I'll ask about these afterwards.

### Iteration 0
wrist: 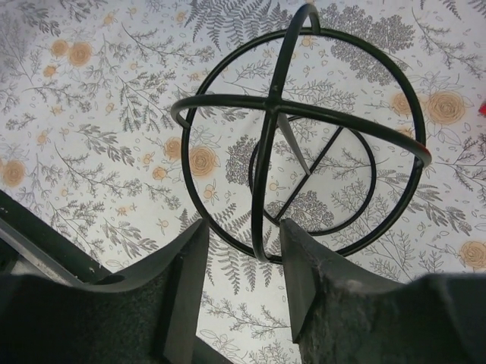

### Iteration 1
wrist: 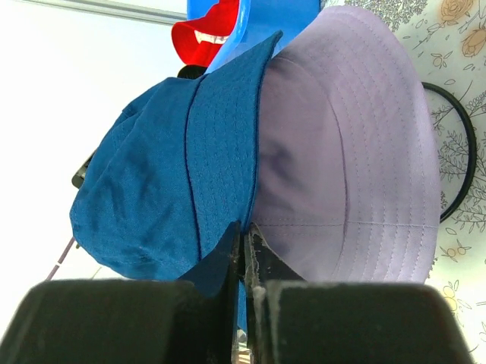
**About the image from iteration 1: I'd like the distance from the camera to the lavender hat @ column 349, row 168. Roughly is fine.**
Approx. 17 cm.


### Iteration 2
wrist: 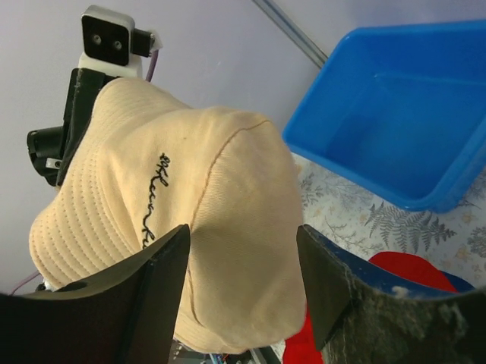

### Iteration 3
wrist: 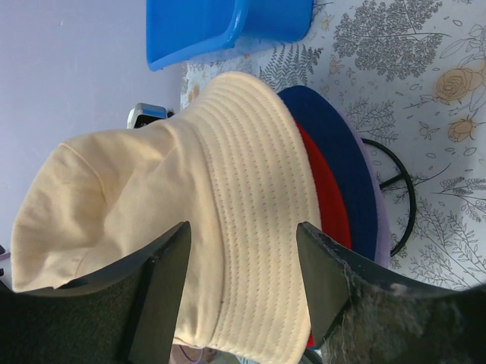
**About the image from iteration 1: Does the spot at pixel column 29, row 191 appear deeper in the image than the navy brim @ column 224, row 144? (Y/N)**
Y.

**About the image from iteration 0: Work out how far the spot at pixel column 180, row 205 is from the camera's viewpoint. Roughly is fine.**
Approx. 37 cm.

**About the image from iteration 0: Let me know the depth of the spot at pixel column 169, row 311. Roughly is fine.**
Approx. 7 cm.

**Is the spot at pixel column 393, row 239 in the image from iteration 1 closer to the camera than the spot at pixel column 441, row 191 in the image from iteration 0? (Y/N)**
Y.

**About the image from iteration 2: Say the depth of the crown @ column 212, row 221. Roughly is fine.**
Approx. 14 cm.

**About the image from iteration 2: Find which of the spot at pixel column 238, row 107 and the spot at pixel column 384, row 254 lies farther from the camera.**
The spot at pixel column 238, row 107.

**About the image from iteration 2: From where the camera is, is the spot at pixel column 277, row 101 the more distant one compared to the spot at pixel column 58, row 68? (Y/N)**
Y.

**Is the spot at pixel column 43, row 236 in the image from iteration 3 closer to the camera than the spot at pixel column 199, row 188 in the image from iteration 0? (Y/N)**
Y.

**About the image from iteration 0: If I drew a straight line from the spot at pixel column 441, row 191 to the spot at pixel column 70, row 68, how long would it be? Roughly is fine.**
Approx. 52 cm.

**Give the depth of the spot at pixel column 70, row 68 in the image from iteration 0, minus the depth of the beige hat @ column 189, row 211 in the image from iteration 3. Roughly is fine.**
26 cm.

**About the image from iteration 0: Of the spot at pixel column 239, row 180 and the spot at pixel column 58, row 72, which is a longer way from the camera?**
The spot at pixel column 58, row 72.

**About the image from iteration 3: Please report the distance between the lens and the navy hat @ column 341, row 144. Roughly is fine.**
Approx. 21 cm.

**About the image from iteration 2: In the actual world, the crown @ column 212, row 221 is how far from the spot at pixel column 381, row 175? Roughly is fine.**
Approx. 56 cm.

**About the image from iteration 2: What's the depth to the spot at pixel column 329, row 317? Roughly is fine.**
Approx. 9 cm.

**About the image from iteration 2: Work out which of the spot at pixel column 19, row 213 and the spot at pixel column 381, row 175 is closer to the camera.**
The spot at pixel column 381, row 175.

